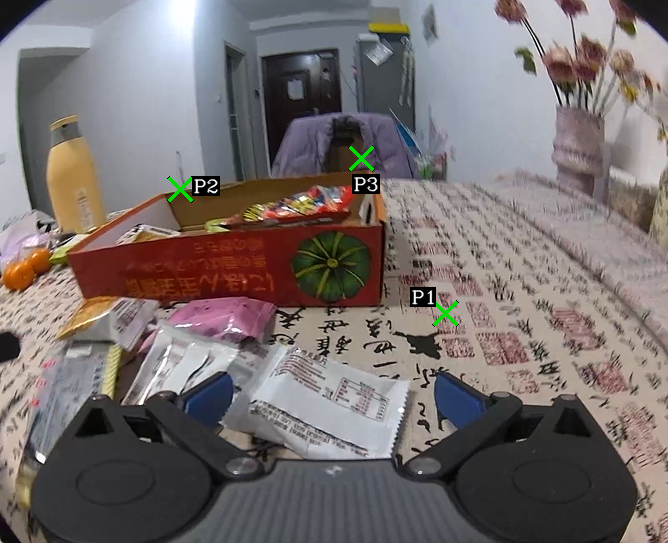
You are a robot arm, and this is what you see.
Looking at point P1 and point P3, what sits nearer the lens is point P1.
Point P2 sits 2.568 metres from the camera.
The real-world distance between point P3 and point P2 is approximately 2.190 metres.
